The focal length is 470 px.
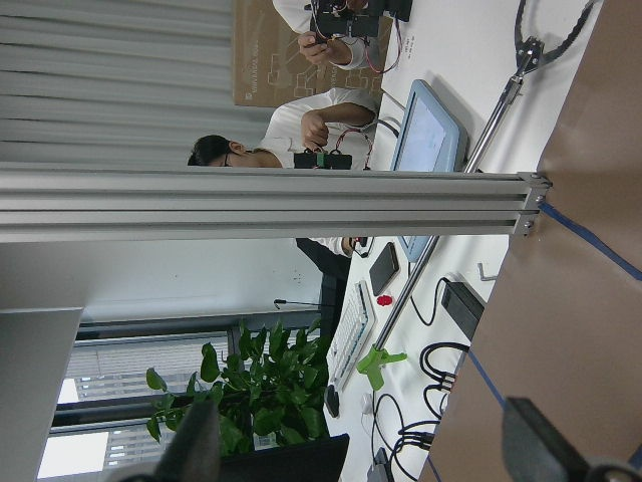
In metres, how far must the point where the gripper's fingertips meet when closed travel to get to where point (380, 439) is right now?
1.11

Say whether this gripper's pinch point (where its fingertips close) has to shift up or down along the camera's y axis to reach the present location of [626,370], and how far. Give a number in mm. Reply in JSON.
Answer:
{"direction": "down", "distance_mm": 55}

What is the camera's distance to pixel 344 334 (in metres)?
1.35

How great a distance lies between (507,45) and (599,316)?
424 millimetres

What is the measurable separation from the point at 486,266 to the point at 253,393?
2.46 m

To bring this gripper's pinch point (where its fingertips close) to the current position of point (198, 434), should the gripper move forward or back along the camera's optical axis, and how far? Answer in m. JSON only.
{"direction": "back", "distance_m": 0.036}

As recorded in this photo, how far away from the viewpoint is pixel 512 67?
66.0 centimetres

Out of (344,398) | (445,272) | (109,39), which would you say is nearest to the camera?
(445,272)

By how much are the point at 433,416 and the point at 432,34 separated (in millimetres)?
723

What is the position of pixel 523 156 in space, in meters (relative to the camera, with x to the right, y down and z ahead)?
(0.276, -0.117, 0.643)

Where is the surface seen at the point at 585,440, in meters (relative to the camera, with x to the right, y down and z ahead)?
(0.254, 0.193, 0.450)

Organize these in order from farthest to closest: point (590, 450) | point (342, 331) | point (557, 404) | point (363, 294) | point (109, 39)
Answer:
point (109, 39), point (342, 331), point (363, 294), point (557, 404), point (590, 450)

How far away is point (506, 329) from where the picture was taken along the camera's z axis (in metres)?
0.56

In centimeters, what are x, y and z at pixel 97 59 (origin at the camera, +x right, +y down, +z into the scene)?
(-144.0, -115.9, 297.5)

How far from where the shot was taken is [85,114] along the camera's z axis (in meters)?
3.11

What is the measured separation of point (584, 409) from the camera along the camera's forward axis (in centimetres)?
45.1

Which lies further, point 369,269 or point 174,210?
point 369,269

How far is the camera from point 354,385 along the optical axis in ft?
4.47

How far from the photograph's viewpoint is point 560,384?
481 mm

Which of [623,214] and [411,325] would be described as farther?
[411,325]

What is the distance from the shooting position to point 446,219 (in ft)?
1.55

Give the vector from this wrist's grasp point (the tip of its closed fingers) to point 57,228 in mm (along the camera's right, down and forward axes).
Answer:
(-235, -68, 232)

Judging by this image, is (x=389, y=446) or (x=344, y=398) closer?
(x=389, y=446)

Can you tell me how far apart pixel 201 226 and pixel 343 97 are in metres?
1.14

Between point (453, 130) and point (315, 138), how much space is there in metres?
0.63

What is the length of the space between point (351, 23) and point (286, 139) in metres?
0.55

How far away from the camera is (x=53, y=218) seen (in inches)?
15.08
